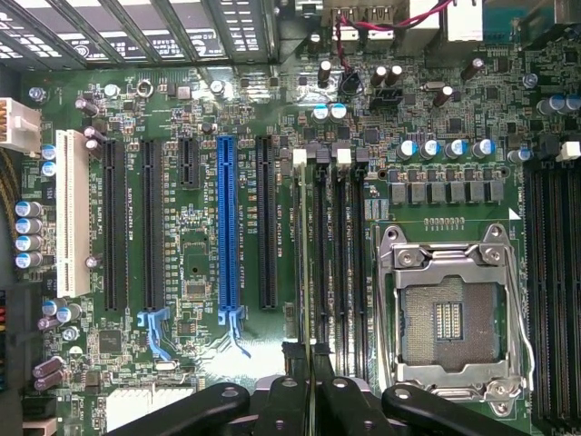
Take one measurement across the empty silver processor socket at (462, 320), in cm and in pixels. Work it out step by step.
Actual size ~ 7.7 cm
Edge pixels: (377, 323), (522, 318)
Apparent size = sqrt((522 - 377)**2 + (323 - 318)**2) = 145 px
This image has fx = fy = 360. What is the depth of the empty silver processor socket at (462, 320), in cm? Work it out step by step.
Depth = focal length * actual size / apparent size = 360 * 7.7 / 145 = 19.1 cm
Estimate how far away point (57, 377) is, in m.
0.19
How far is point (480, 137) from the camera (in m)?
0.19
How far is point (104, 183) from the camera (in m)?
0.19
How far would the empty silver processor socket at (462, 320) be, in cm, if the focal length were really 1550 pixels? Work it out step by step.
Depth = focal length * actual size / apparent size = 1550 * 7.7 / 145 = 82.3 cm
